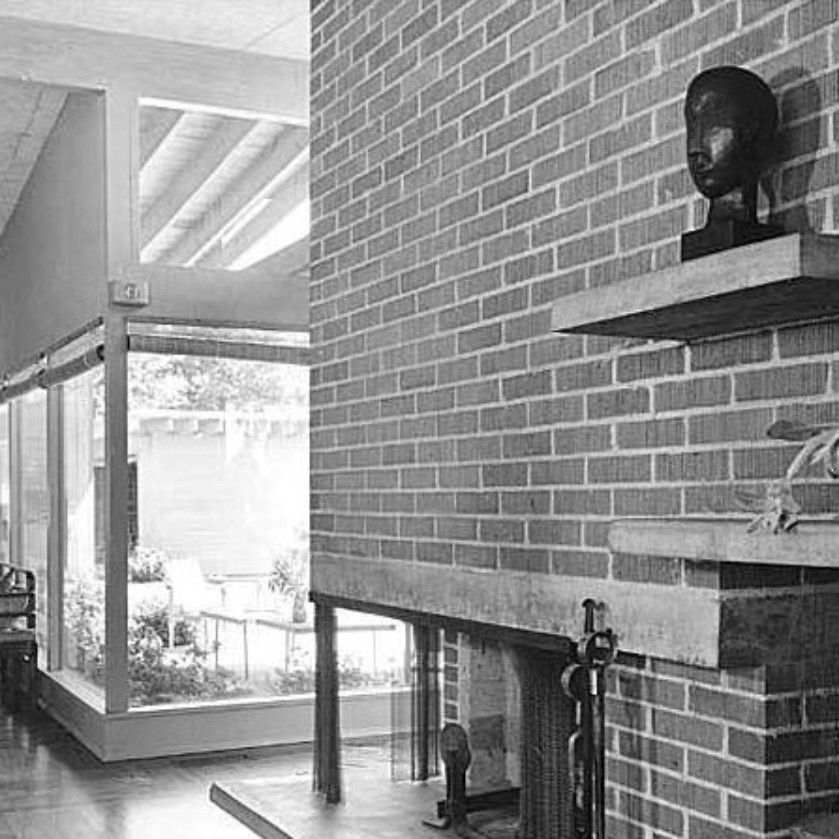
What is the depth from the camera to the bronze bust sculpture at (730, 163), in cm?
212.3
